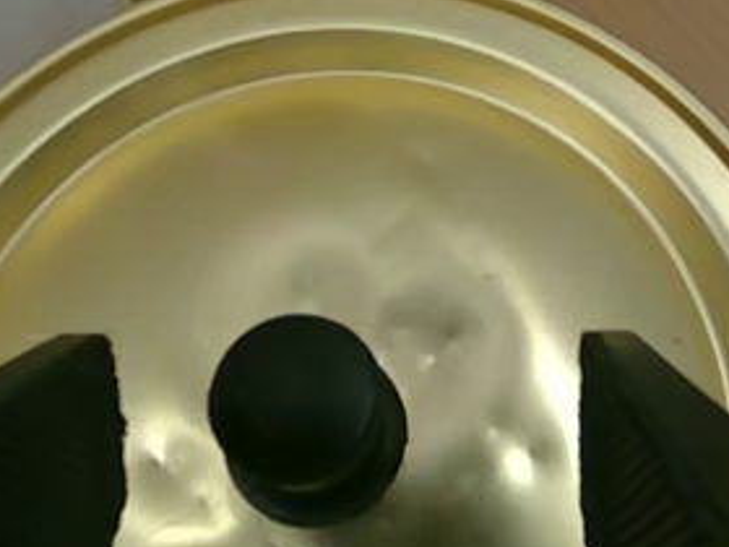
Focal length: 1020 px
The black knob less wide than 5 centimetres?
yes
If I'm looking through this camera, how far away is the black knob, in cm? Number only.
14
